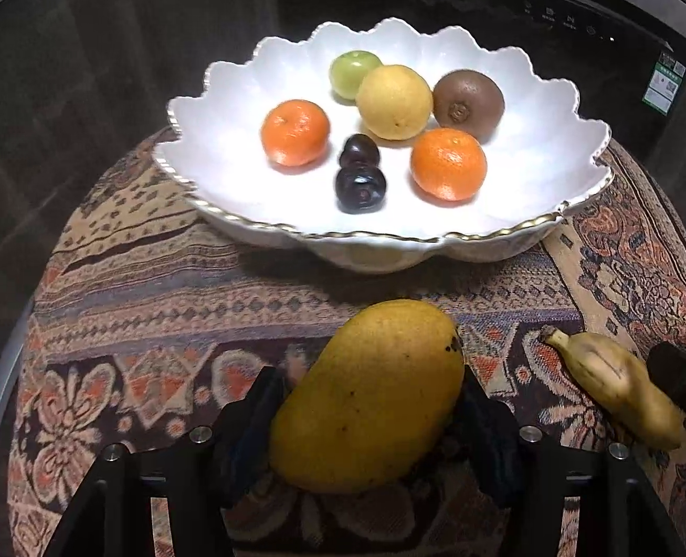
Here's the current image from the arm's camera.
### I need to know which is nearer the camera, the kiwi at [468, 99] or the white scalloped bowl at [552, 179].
The white scalloped bowl is closer.

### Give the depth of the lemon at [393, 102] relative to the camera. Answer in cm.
The lemon at [393, 102] sits about 18.6 centimetres away.

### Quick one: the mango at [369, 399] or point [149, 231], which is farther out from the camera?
Point [149, 231] is deeper.

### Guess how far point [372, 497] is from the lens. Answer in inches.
The camera is 4.3 inches from point [372, 497].

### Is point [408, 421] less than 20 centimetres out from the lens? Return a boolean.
true

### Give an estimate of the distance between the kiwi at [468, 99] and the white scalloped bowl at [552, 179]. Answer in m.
They're about 0.079 metres apart.

